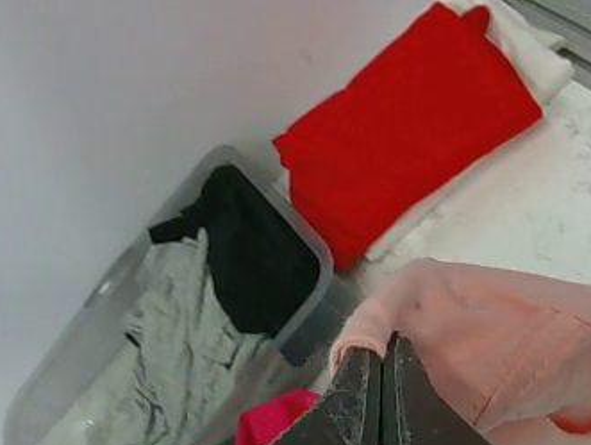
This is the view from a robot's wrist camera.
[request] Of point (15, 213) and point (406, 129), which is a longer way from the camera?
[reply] Point (15, 213).
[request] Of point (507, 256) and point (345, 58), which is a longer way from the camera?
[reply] Point (345, 58).
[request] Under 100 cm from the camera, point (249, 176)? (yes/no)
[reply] Yes.
